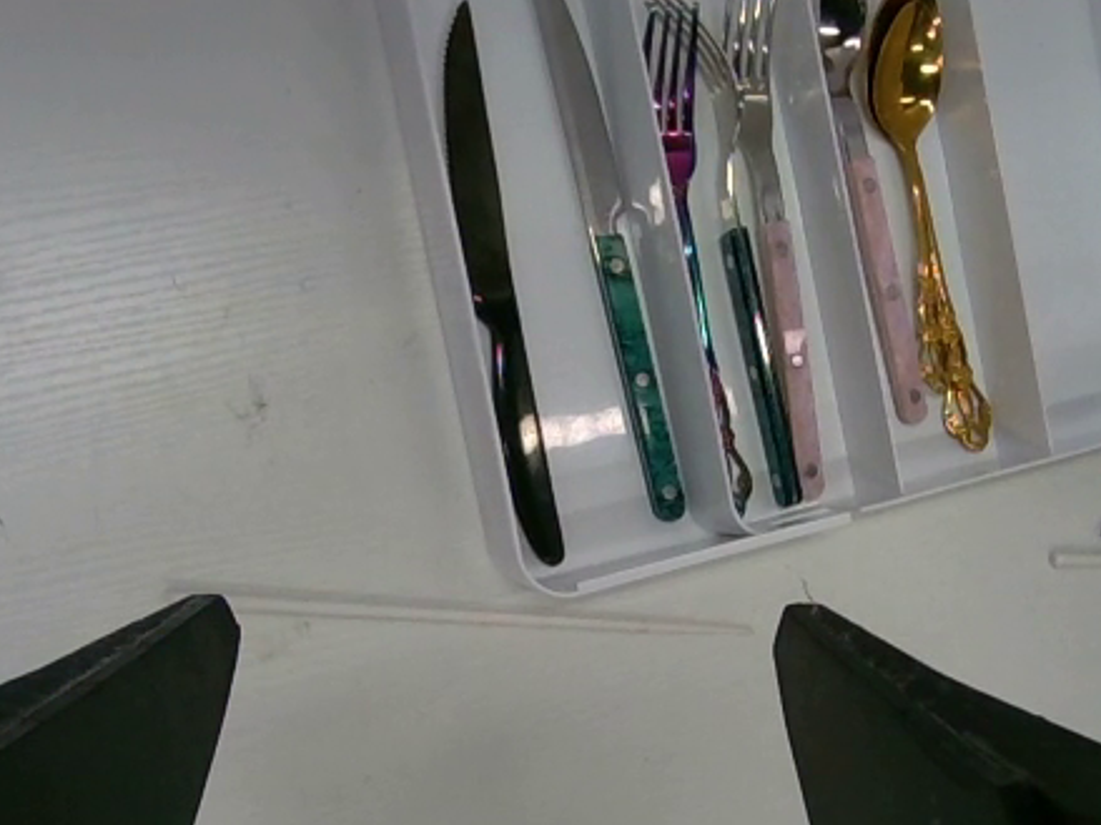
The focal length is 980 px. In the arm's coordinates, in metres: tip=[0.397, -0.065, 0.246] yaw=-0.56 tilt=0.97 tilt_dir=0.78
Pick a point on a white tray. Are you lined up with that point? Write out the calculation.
White tray: at (1057, 161)
Spot straight below the gripper: (332, 582)
Gap right in the picture ~ 0.330 m
Gap up in the picture ~ 0.197 m
Picture right, in the arm's axes = (cos(yaw), sin(yaw)) = (cos(-0.56), sin(-0.56)) = (0.847, -0.531)
Picture up, in the arm's axes = (-sin(yaw), cos(yaw)) = (0.531, 0.847)
Move = gap right * picture right + gap up * picture up = 0.330 * (0.847, -0.531) + 0.197 * (0.531, 0.847) = (0.384, -0.008) m
Goal = tip + move = (0.397, -0.065) + (0.384, -0.008) = (0.781, -0.073) m
Length of the move = sqrt(0.384**2 + (-0.008)**2) = 0.384 m
Lined up (within 0.02 m)? 0.384 >= 0.02, so no
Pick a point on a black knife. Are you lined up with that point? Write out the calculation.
Black knife: at (470, 156)
Spot straight below the gripper: (332, 582)
Gap right in the picture ~ 0.047 m
Gap up in the picture ~ 0.160 m
Picture right, in the arm's axes = (cos(yaw), sin(yaw)) = (cos(-0.56), sin(-0.56)) = (0.847, -0.531)
Picture up, in the arm's axes = (-sin(yaw), cos(yaw)) = (0.531, 0.847)
Move = gap right * picture right + gap up * picture up = 0.047 * (0.847, -0.531) + 0.160 * (0.531, 0.847) = (0.125, 0.111) m
Goal = tip + move = (0.397, -0.065) + (0.125, 0.111) = (0.522, 0.046) m
Length of the move = sqrt(0.125**2 + 0.111**2) = 0.167 m
Lined up (within 0.02 m)? 0.167 >= 0.02, so no
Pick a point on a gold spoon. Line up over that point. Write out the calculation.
Gold spoon: at (906, 43)
Spot straight below the gripper: (332, 582)
Gap right in the picture ~ 0.225 m
Gap up in the picture ~ 0.223 m
Picture right, in the arm's axes = (cos(yaw), sin(yaw)) = (cos(-0.56), sin(-0.56)) = (0.847, -0.531)
Picture up, in the arm's axes = (-sin(yaw), cos(yaw)) = (0.531, 0.847)
Move = gap right * picture right + gap up * picture up = 0.225 * (0.847, -0.531) + 0.223 * (0.531, 0.847) = (0.309, 0.069) m
Goal = tip + move = (0.397, -0.065) + (0.309, 0.069) = (0.706, 0.004) m
Length of the move = sqrt(0.309**2 + 0.069**2) = 0.317 m
Lined up already (within 0.02 m)? 0.317 >= 0.02, so no
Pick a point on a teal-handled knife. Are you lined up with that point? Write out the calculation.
Teal-handled knife: at (583, 116)
Spot straight below the gripper: (332, 582)
Gap right in the picture ~ 0.091 m
Gap up in the picture ~ 0.182 m
Picture right, in the arm's axes = (cos(yaw), sin(yaw)) = (cos(-0.56), sin(-0.56)) = (0.847, -0.531)
Picture up, in the arm's axes = (-sin(yaw), cos(yaw)) = (0.531, 0.847)
Move = gap right * picture right + gap up * picture up = 0.091 * (0.847, -0.531) + 0.182 * (0.531, 0.847) = (0.174, 0.106) m
Goal = tip + move = (0.397, -0.065) + (0.174, 0.106) = (0.571, 0.041) m
Length of the move = sqrt(0.174**2 + 0.106**2) = 0.204 m
Lined up (within 0.02 m)? 0.204 >= 0.02, so no
